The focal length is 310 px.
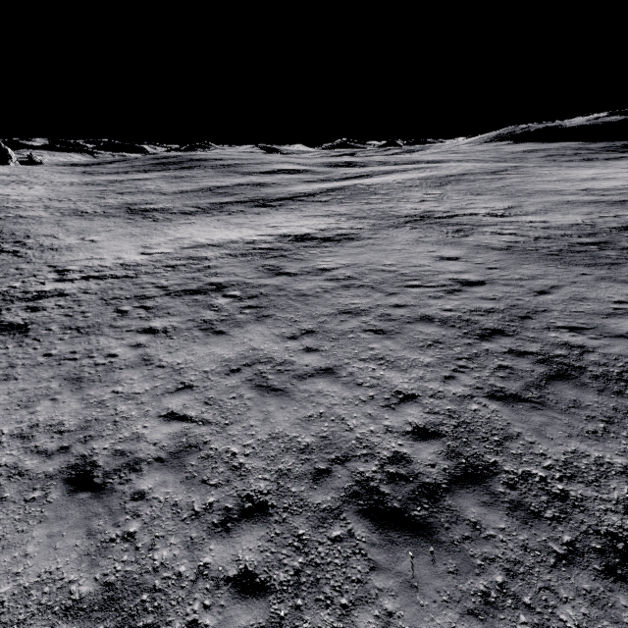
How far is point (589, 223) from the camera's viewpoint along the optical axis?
17.3 metres

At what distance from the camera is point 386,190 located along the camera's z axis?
3441 centimetres

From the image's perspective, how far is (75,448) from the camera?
6957mm

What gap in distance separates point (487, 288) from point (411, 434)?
791cm

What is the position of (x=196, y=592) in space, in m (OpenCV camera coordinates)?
(-1.71, 4.07, 4.59)

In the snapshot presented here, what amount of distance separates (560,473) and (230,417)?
22.0ft

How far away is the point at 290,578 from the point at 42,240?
102 ft

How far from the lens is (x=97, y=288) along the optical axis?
51.6 feet

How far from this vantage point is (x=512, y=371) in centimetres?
809

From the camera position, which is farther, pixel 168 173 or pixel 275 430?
pixel 168 173

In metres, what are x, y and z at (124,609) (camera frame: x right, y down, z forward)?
(-2.70, 4.20, 4.46)

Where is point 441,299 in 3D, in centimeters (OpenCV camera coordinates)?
(474, -53, 1172)

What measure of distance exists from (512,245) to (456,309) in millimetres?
7550

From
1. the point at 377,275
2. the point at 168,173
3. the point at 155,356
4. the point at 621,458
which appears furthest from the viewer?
the point at 168,173

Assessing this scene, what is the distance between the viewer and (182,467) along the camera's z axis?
637 cm

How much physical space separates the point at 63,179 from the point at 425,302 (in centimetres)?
8454

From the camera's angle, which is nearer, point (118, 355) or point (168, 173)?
point (118, 355)

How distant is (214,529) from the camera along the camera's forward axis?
5.31 m

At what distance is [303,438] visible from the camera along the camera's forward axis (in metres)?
6.79

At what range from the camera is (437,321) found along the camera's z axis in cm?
1048

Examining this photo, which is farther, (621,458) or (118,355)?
(118,355)

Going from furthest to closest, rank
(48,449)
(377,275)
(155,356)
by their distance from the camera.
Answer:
(377,275) → (155,356) → (48,449)

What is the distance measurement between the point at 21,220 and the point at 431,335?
3985 cm
